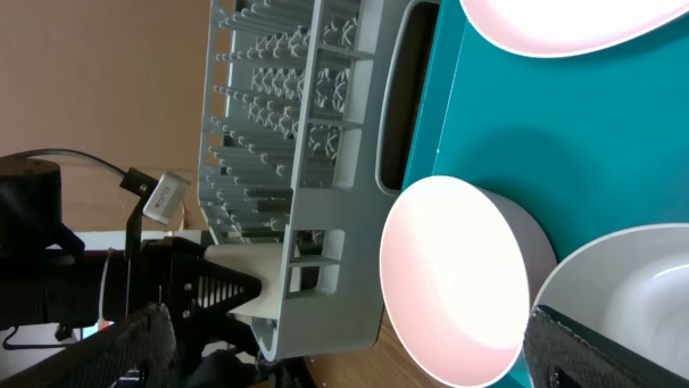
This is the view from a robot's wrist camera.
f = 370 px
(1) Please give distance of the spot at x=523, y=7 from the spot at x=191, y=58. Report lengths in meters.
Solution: Best guess: 0.725 meters.
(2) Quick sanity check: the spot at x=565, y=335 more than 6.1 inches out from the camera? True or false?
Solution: False.
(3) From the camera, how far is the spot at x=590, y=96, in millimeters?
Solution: 190 millimeters from the camera.
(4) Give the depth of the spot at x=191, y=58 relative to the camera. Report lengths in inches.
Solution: 30.3 inches.
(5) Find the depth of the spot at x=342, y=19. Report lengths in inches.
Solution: Roughly 10.4 inches.
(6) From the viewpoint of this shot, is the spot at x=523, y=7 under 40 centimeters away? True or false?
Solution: True.
